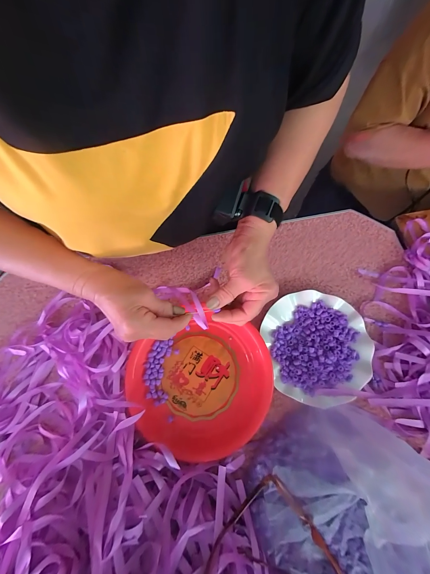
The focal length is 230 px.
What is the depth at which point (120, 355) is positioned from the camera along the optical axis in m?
0.376

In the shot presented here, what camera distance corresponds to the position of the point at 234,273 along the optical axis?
295 mm

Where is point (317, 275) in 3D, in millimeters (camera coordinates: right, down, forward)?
(199, -22, 446)

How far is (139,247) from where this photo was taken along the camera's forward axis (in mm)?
293

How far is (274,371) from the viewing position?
37.3 cm

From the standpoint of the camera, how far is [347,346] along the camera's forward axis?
1.258 ft

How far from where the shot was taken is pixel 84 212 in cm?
19.5

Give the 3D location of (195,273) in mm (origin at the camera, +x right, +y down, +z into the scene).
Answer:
(-39, -27, 453)

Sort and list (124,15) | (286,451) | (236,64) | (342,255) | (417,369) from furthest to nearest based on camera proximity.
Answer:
(342,255)
(417,369)
(286,451)
(236,64)
(124,15)

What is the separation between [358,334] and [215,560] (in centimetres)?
36.2

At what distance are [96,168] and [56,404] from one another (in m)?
0.378

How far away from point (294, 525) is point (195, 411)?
18.2cm

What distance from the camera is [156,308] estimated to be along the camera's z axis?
0.291 m

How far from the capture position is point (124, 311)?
0.261 metres

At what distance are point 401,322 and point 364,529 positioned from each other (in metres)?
0.311

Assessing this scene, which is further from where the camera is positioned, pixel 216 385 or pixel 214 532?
pixel 216 385

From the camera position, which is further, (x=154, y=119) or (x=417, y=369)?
(x=417, y=369)

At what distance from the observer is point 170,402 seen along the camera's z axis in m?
0.376

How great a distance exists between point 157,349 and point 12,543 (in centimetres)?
26.5

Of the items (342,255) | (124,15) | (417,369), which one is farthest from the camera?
(342,255)

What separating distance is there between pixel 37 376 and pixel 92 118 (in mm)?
407

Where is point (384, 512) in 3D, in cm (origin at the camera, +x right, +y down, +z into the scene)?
(18.4, 24.6, 24.9)

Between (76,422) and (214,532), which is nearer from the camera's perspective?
(214,532)
